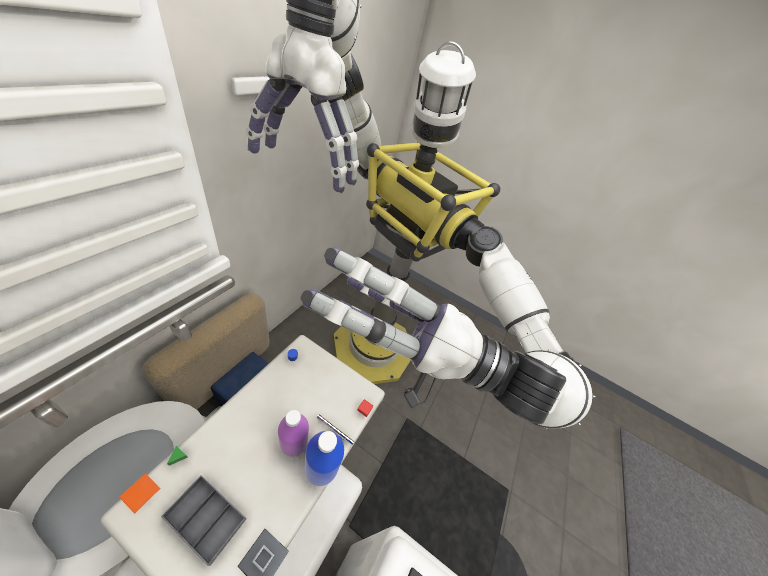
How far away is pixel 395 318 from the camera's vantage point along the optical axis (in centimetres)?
184.0

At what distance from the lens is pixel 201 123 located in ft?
3.103

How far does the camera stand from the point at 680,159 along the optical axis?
4.888 feet

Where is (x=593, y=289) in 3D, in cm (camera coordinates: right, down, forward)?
(150.8, 1.1, 205.5)

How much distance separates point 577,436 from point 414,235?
6.195 feet

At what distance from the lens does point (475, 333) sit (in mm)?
443

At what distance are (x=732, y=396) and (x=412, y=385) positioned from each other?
220.4cm

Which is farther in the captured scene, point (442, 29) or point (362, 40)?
point (442, 29)

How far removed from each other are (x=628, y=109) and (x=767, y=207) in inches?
32.77

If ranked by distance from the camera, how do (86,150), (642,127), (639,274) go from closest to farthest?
(86,150) → (642,127) → (639,274)

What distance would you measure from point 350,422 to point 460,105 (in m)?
1.064

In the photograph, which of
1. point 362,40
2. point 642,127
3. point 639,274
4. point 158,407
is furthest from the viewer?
point 639,274

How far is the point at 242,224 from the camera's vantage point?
1.313m

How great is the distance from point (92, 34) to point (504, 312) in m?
1.085

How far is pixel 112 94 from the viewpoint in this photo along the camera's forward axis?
0.479 m

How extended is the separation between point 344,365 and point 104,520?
0.688 meters

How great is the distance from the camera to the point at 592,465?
6.040 ft

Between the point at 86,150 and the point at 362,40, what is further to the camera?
the point at 362,40

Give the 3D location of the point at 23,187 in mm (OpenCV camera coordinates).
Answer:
(-567, -158, 449)

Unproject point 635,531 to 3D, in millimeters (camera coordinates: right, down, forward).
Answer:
(1423, 1378, 1615)

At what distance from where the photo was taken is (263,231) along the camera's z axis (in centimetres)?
145.3

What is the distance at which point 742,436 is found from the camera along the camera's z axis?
2072mm

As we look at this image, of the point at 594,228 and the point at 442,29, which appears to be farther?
the point at 594,228
